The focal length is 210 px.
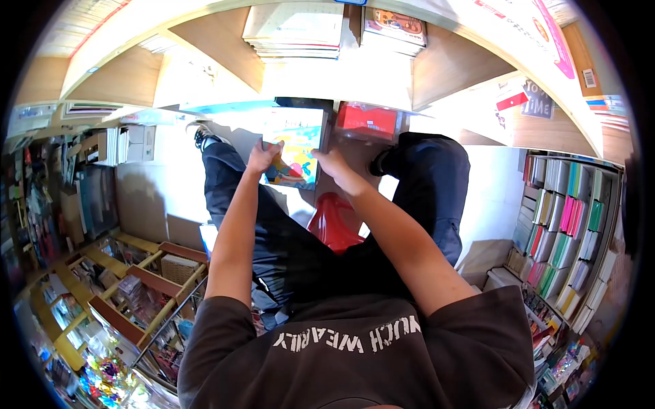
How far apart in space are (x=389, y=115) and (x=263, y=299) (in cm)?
70.6

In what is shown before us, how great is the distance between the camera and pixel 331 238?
0.659 meters

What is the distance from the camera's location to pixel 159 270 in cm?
102.0

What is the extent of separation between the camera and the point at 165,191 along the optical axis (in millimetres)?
1060

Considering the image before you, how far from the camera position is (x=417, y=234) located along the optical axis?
1.063 ft

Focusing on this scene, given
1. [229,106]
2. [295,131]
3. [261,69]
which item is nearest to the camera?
[261,69]

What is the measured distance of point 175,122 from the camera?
76.2 centimetres

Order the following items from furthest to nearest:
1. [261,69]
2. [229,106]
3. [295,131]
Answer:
1. [229,106]
2. [295,131]
3. [261,69]

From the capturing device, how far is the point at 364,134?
0.706 meters

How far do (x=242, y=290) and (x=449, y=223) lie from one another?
1.426 feet

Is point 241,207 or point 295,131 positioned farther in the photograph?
point 295,131

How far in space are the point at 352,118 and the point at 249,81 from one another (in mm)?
401

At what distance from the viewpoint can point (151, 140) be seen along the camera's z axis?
0.922 m

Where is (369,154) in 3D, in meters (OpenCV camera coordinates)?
(0.241, -0.248, 0.952)

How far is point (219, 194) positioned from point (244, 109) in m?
0.366

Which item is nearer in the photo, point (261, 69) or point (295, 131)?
point (261, 69)

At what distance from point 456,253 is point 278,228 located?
456mm

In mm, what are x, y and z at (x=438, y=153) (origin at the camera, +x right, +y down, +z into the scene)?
(275, -123, 417)

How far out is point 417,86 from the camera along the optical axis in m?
0.418

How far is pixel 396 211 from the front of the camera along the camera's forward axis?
36.2cm

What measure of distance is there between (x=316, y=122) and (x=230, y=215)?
33.5 centimetres

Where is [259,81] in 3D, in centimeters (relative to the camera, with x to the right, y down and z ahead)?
(-14.4, -30.5, 43.1)
